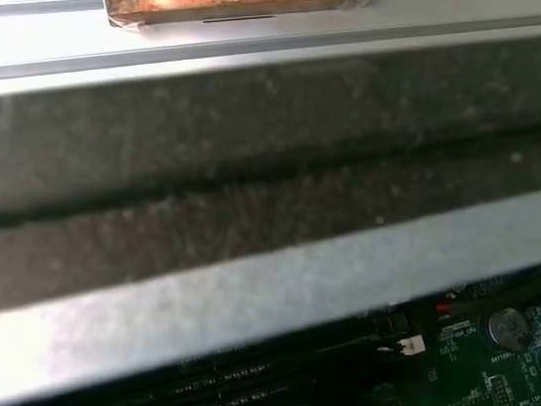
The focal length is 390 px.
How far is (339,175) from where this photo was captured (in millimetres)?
28

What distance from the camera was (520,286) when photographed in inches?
7.33

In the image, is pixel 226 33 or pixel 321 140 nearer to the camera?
pixel 321 140

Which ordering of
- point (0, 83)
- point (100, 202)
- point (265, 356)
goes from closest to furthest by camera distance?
point (100, 202)
point (265, 356)
point (0, 83)

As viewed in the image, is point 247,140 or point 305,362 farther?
point 305,362

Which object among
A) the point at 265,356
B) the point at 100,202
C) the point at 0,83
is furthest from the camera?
the point at 0,83

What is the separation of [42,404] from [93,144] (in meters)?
0.151

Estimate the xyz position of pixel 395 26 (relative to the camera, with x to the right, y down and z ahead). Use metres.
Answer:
(0.081, -0.114, 0.252)

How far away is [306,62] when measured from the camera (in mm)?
28

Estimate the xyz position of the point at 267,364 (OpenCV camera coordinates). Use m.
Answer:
(-0.001, 0.067, 0.161)

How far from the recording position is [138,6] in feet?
0.724

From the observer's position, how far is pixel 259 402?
0.514 ft

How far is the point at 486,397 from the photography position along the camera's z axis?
0.172 metres

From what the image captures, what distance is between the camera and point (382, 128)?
0.028 meters

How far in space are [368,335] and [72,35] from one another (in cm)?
22.1

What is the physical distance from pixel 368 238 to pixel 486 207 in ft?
0.033

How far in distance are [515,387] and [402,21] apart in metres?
0.219

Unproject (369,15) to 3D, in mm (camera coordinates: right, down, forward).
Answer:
(64, -121, 252)

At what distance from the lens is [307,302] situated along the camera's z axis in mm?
25

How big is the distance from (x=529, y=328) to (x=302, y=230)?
0.209m

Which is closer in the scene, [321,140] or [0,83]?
[321,140]

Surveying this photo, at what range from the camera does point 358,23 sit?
24.9cm

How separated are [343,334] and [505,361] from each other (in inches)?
3.16
